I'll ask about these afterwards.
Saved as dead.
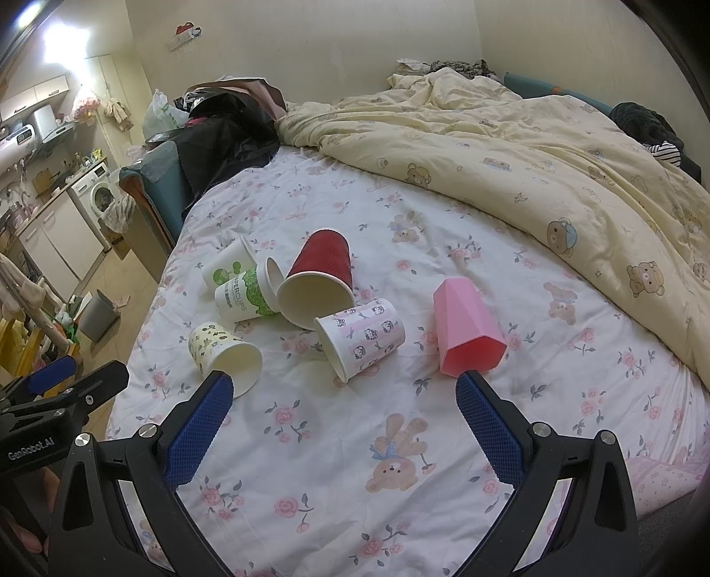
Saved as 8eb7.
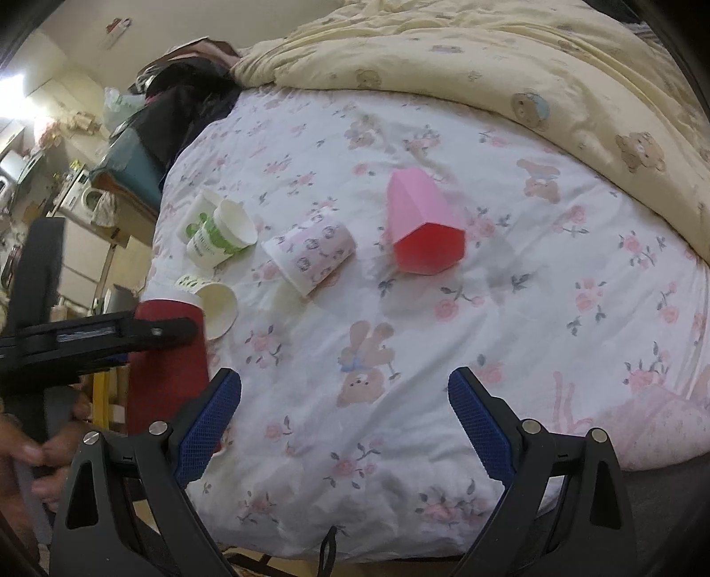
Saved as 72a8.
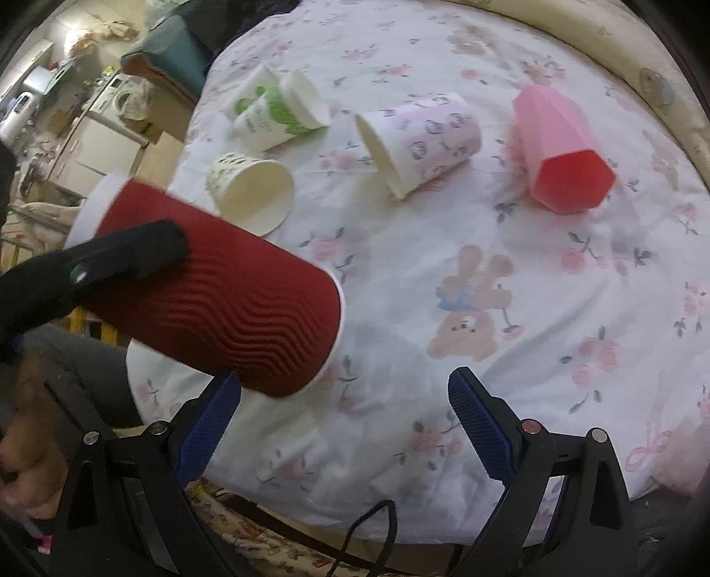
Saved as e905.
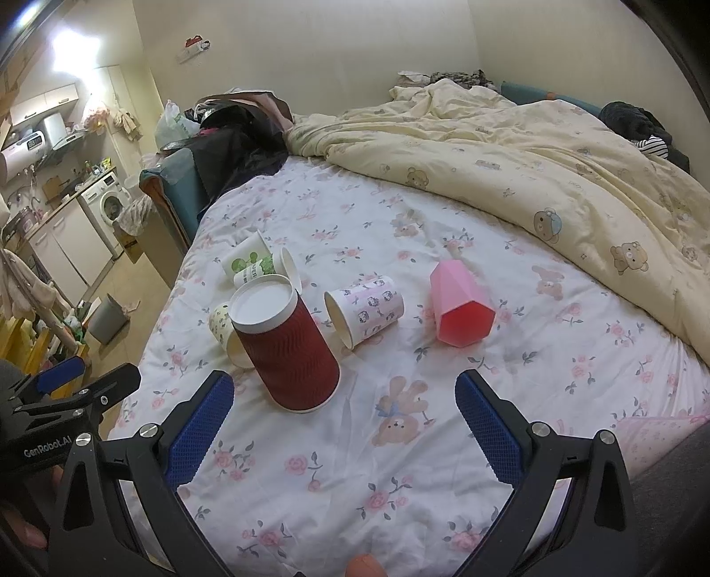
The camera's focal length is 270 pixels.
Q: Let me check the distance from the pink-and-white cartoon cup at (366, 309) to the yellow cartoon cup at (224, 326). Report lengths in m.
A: about 0.161m
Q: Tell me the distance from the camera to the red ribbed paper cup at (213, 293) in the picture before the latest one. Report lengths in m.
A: about 0.090m
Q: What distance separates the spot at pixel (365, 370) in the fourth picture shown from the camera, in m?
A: about 0.288m
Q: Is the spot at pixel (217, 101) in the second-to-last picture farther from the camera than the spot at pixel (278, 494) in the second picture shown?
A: yes
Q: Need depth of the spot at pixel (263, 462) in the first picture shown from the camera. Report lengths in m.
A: about 0.221m
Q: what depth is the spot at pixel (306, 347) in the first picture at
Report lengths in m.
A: about 0.311m
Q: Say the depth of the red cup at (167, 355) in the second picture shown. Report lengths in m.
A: about 0.164m
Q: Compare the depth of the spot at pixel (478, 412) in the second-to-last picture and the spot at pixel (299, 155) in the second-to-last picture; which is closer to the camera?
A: the spot at pixel (478, 412) in the second-to-last picture
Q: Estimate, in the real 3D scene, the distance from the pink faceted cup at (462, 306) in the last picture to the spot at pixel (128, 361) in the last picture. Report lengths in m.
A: about 1.462m
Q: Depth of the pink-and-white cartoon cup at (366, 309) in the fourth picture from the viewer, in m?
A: about 0.279m
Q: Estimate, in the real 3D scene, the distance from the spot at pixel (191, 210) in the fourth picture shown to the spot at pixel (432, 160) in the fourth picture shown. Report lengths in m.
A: about 0.589m
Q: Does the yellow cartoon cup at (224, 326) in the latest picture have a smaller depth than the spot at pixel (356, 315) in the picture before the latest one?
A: no
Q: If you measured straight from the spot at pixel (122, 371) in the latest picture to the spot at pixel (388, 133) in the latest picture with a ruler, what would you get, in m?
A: about 0.820m
